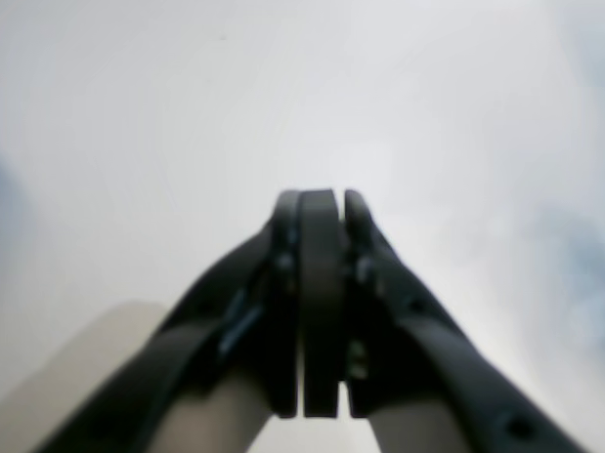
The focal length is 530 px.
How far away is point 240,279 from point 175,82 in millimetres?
127

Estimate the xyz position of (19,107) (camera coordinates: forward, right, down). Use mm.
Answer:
(179, -93, -39)

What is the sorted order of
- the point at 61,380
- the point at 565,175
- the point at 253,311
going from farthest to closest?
the point at 565,175, the point at 61,380, the point at 253,311

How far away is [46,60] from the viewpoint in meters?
0.184

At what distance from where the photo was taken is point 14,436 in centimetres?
16.6

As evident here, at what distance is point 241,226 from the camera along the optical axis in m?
0.194

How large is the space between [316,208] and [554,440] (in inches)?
2.60

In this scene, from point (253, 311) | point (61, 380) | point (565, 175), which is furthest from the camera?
point (565, 175)

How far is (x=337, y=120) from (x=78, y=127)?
3.72 inches

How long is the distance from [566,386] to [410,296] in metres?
0.174

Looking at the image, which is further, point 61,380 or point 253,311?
point 61,380

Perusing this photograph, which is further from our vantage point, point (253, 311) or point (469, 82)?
point (469, 82)

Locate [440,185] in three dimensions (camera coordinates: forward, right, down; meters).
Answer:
(0.220, 0.057, -0.017)

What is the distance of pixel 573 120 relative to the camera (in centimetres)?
24.1

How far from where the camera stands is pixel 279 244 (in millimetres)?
101

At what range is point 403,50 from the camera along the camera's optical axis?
0.738 ft

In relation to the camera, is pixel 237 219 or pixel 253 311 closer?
pixel 253 311

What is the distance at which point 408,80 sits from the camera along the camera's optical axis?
0.224 m

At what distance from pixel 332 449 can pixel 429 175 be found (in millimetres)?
115

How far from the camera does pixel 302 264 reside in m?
0.098

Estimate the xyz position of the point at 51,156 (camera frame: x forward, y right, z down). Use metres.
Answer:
(0.180, -0.083, -0.023)

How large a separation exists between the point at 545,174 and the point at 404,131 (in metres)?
0.069

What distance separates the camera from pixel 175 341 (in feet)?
0.256
